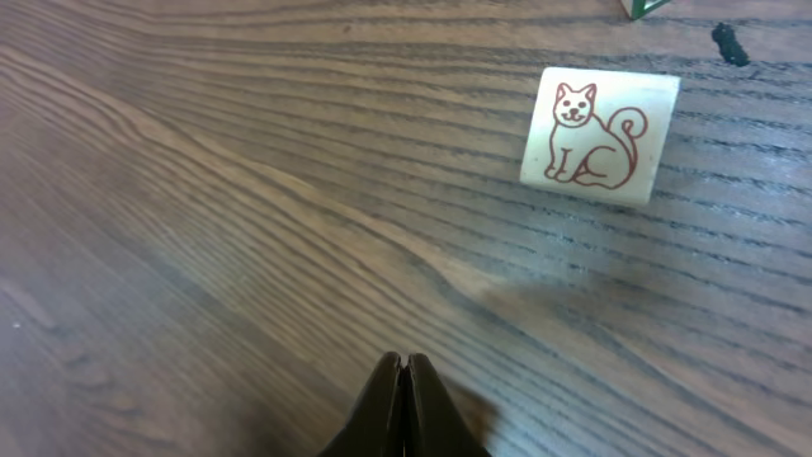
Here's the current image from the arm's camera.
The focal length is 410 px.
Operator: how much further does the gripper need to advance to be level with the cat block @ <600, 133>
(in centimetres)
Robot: Still 2.5 cm.
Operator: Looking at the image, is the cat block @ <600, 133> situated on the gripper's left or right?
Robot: Right.
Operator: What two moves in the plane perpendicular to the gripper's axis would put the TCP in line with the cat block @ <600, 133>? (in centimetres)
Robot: Go 4.7 cm to the right and 5.1 cm up.
